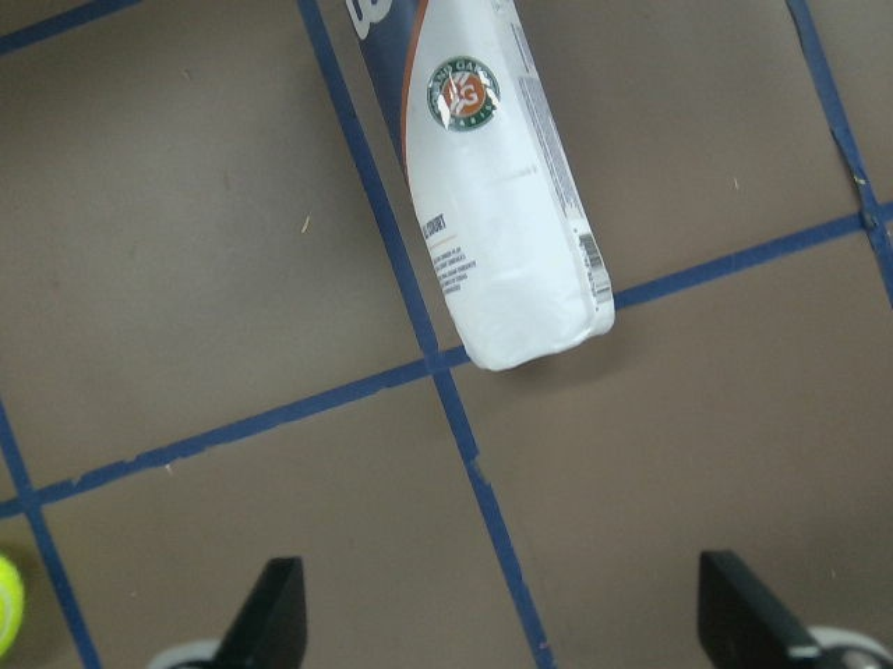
- The bucket seen at (489, 183): still ahead of the fingertips after they advance 9.5 cm in the direction they face? Yes or no?
= yes
- Using the camera on my hand, how far up or down is the bucket seen at (489, 183) from where I point? Report lengths in cm. Number only. Count up as positive.
= +11.3
